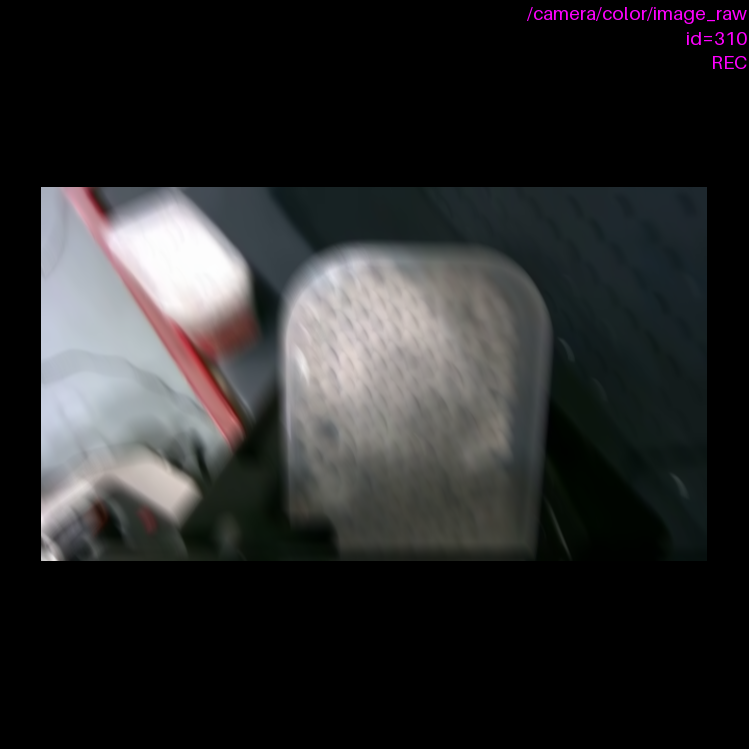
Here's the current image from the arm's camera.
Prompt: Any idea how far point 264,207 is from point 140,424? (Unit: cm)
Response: approx. 102.7 centimetres

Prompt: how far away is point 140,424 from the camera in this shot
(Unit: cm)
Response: approx. 108.5 centimetres

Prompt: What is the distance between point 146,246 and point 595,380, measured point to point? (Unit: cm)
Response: approx. 40.8 centimetres

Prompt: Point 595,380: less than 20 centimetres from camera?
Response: nope

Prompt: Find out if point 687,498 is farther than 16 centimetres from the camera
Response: yep

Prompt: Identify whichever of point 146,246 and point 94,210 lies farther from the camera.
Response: point 94,210

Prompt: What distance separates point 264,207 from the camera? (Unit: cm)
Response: approx. 34.4 centimetres

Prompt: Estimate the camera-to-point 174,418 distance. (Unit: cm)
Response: approx. 110.1 centimetres

